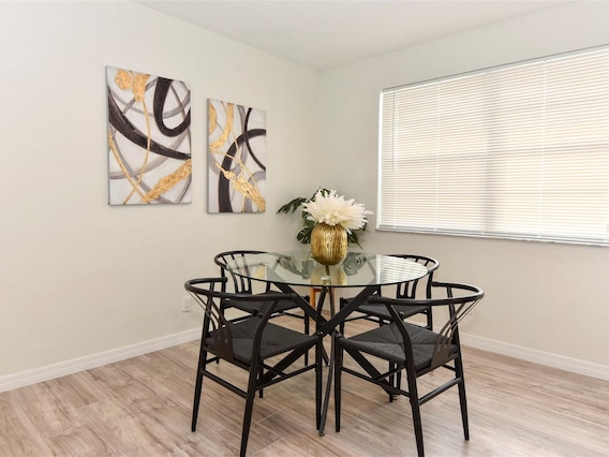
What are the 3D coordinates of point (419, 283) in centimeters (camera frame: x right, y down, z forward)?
(104, 50, 384)

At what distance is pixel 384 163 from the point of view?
4.14 m

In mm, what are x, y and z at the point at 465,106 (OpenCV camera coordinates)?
(1345, -1015, 3552)

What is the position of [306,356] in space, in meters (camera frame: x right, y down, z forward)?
(0.01, 0.87, 2.88)

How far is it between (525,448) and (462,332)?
1582mm

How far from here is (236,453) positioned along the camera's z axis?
198cm

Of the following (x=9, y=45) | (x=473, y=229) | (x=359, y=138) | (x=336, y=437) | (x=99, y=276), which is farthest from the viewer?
(x=359, y=138)

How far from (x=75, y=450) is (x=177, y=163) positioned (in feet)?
6.77

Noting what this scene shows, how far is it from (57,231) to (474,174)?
124 inches

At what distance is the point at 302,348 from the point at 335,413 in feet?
1.46

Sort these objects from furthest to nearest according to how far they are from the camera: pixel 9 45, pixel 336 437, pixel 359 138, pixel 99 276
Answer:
pixel 359 138
pixel 99 276
pixel 9 45
pixel 336 437

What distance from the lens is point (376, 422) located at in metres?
2.28

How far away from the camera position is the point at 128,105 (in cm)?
303

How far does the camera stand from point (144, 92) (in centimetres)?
312

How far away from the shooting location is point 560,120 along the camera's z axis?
307 centimetres

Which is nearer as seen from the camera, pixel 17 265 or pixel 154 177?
pixel 17 265

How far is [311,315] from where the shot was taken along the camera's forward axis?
2.44 metres

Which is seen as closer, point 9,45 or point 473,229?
point 9,45

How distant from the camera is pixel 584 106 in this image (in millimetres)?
2974

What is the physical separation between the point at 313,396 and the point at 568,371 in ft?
6.18

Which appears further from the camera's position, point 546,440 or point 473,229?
point 473,229

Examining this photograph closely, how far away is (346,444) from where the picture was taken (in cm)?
207

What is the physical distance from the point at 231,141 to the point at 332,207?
1670 millimetres
